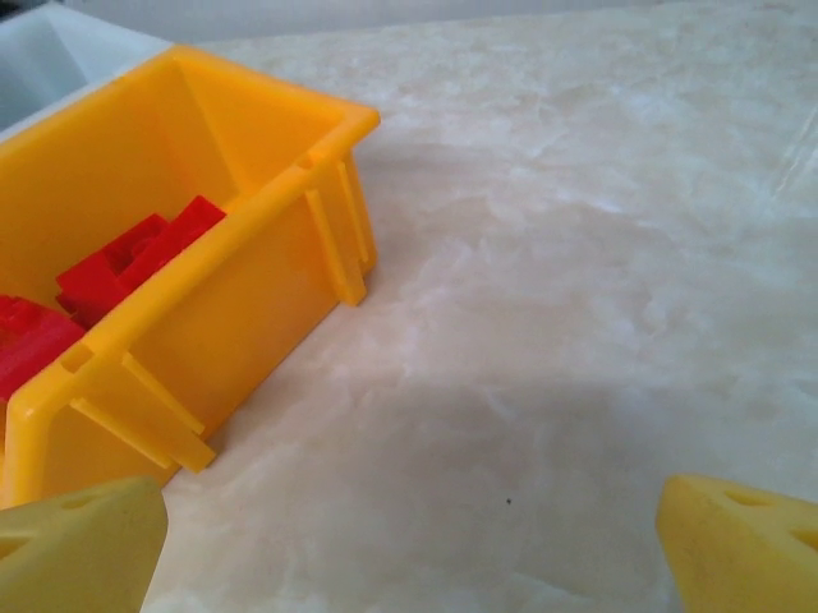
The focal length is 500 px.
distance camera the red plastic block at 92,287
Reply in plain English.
Roughly 7.9 inches from the viewpoint.

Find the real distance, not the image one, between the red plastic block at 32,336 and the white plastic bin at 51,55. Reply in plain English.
~7.6 inches

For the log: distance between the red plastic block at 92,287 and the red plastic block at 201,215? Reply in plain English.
Approximately 2.1 inches.

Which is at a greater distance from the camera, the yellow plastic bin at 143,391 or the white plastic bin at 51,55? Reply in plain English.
The white plastic bin lies farther out.

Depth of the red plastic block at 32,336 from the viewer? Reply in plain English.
7.0 inches or so.

